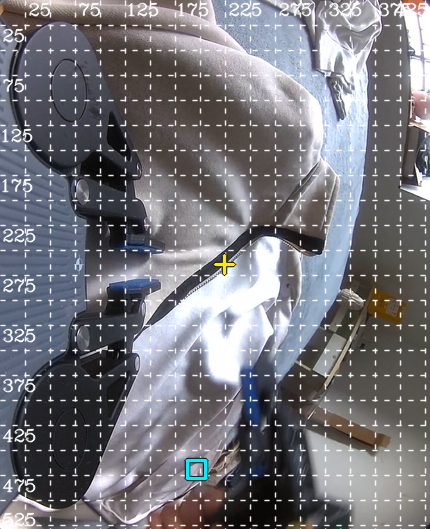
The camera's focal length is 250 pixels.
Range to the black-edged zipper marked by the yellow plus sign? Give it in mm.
209mm

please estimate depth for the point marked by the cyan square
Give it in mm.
316mm

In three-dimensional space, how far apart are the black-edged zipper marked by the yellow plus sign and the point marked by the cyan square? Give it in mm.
365mm

